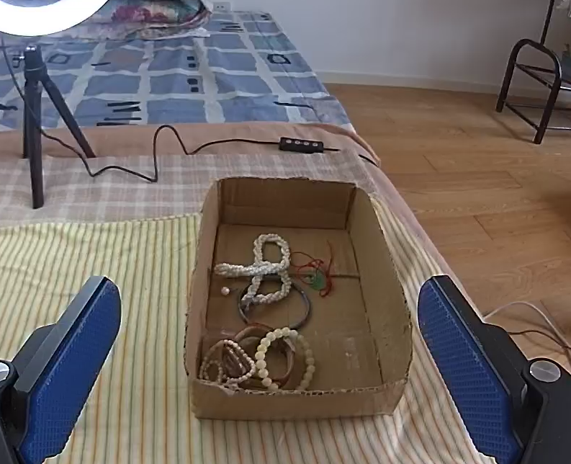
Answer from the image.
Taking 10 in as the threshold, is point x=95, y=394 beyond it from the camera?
Yes
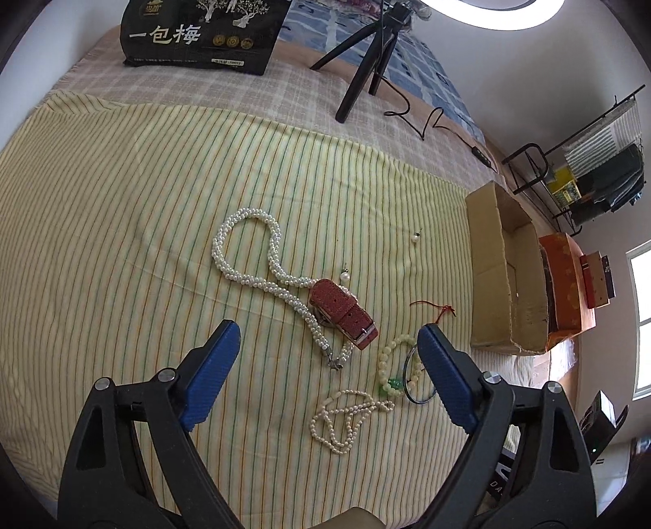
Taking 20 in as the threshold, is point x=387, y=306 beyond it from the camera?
No
